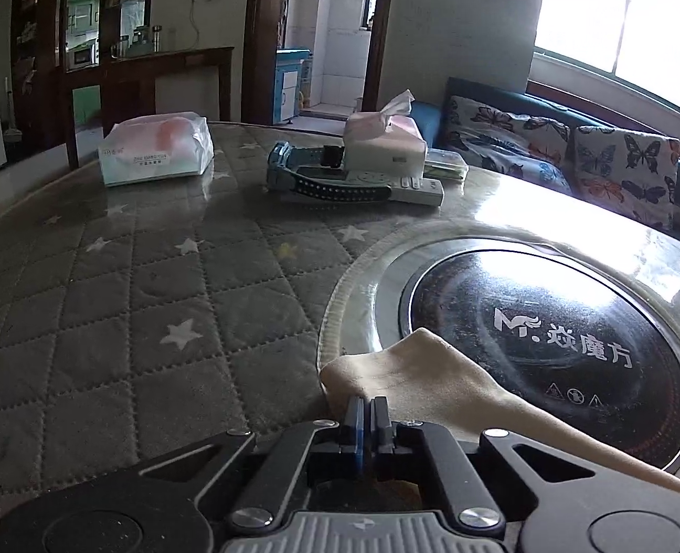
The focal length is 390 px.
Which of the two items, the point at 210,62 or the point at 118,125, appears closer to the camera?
the point at 118,125

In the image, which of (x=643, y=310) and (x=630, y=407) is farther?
(x=643, y=310)

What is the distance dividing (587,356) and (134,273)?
32.5 cm

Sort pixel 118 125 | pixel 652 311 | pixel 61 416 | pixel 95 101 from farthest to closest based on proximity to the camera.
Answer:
pixel 95 101
pixel 118 125
pixel 652 311
pixel 61 416

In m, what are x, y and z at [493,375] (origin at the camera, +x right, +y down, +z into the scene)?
(0.089, 0.056, 0.210)

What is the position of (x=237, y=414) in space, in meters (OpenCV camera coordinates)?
(-0.049, 0.064, 0.172)

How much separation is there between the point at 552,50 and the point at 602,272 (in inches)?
104.57

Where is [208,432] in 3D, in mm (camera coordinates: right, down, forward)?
(-61, 70, 162)

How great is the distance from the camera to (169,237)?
301 mm

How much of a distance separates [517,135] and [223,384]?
182.7 cm

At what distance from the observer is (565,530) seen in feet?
0.161

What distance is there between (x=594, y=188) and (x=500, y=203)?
1562 mm

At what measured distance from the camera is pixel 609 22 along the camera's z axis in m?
1.800

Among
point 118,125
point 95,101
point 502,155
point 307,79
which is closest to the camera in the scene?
point 118,125

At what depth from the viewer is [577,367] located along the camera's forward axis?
21.7 cm

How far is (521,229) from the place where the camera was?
373 mm

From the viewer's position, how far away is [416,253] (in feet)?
1.019

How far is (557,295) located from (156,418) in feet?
0.963

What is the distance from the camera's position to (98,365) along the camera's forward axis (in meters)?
0.186

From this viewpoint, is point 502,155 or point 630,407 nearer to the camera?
point 630,407

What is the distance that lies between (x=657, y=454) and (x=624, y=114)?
2814 millimetres

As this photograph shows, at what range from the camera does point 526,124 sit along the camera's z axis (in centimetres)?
161.5

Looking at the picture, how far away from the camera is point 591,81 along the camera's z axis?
6.546 ft
